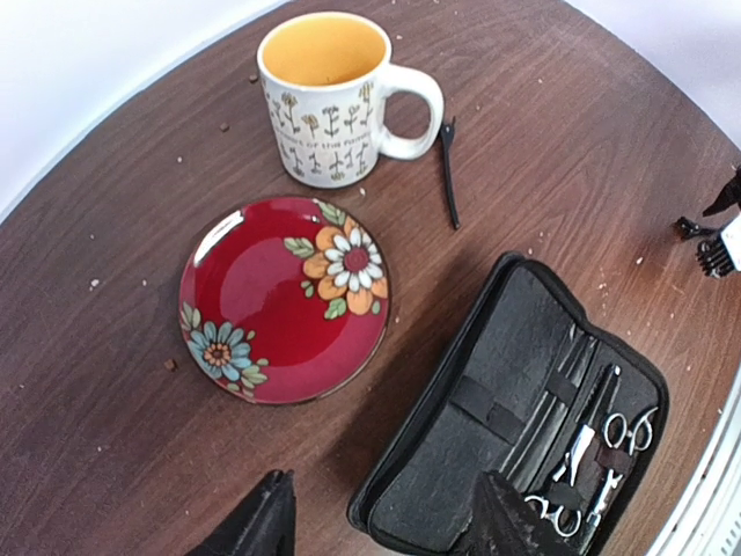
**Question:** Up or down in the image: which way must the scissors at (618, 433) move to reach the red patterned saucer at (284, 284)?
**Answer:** Up

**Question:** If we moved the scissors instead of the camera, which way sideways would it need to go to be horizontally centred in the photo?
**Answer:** Left

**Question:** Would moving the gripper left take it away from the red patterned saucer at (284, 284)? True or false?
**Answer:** False

